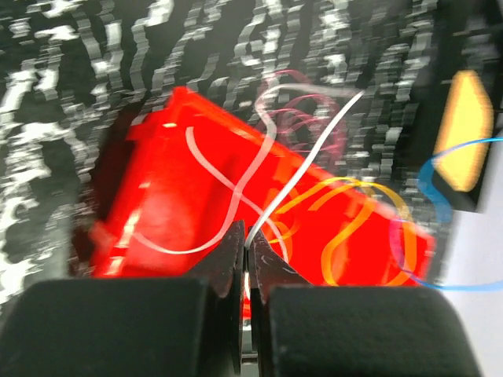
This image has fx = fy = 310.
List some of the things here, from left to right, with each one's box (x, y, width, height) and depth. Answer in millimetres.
red plastic bin: [90, 87, 344, 198]; 303 mm
yellow rubber band: [276, 178, 141, 108]; 475 mm
blue rubber band: [390, 137, 113, 155]; 713 mm
black and yellow object: [435, 71, 59, 121]; 592 mm

